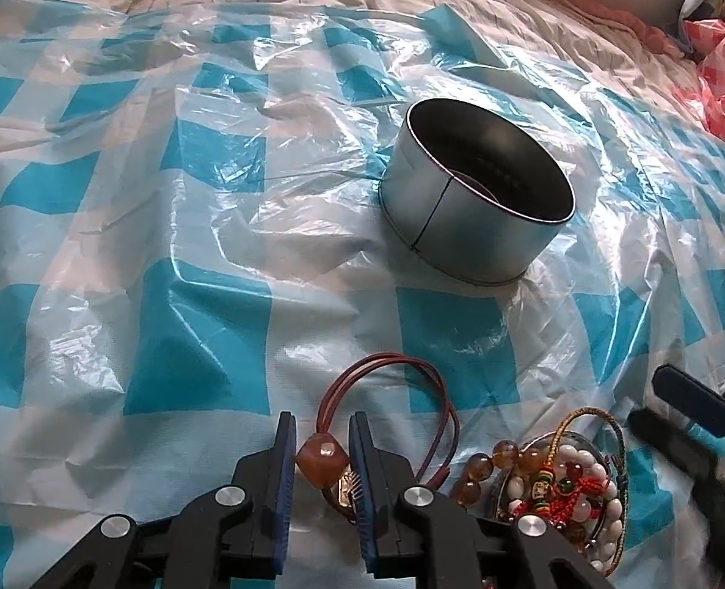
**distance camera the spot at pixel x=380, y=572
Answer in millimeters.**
61

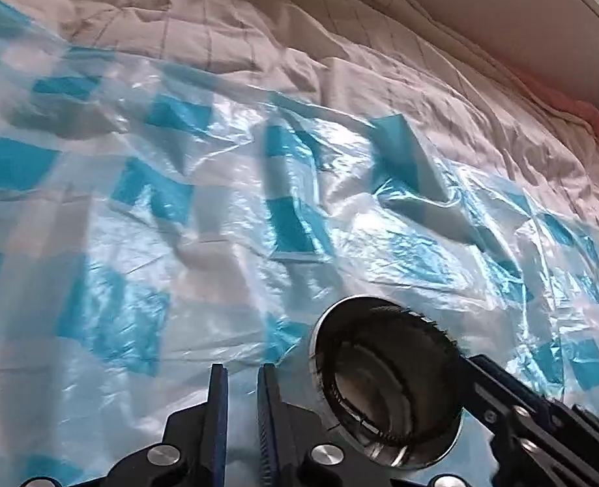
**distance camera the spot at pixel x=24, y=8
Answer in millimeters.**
309

